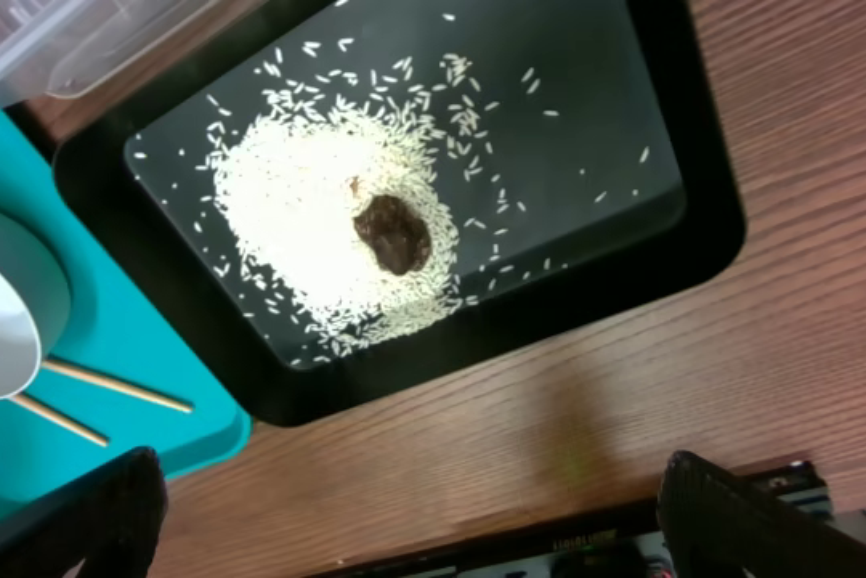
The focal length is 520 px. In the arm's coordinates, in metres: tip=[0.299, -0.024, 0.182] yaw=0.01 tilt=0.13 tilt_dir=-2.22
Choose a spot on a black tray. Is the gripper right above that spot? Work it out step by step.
Black tray: pixel (643, 248)
Going straight down, the gripper lands at: (442, 166)
Gap right in the picture ≈ 0.103 m
Gap up in the picture ≈ -0.037 m
Picture right, in the arm's axes = (cos(yaw), sin(yaw)) = (cos(0.01), sin(0.01)) = (1.000, 0.010)
Picture up, in the arm's axes = (-sin(yaw), cos(yaw)) = (-0.010, 1.000)
Move = gap right * picture right + gap up * picture up = 0.103 * (1.000, 0.010) + (-0.037) * (-0.010, 1.000) = (0.103, -0.036) m
Target = tip + move = (0.299, -0.024) + (0.103, -0.036) = (0.402, -0.060) m
Distance to move = sqrt(0.103^2 + (-0.036)^2) = 0.109 m
Lined up (within 0.02 m)? 0.109 >= 0.02, so no
